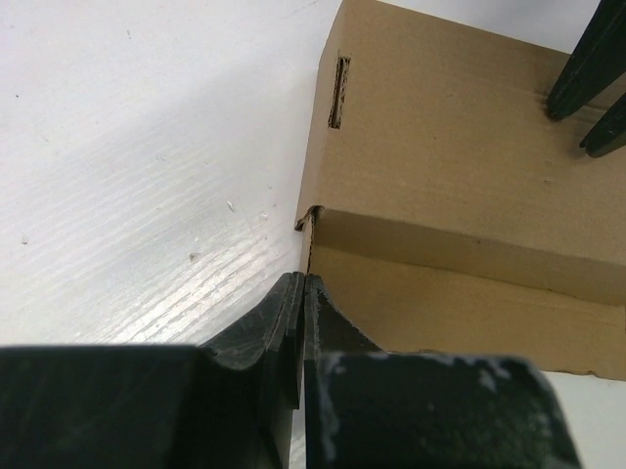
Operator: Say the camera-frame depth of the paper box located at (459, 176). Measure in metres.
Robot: 0.143 metres
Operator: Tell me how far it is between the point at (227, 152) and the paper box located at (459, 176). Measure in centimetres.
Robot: 10.6 centimetres
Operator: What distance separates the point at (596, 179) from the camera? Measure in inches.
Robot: 6.0 inches
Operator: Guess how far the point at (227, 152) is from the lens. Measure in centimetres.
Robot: 18.3 centimetres
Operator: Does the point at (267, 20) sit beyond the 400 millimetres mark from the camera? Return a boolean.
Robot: false
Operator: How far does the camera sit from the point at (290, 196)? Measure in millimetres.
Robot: 184 millimetres
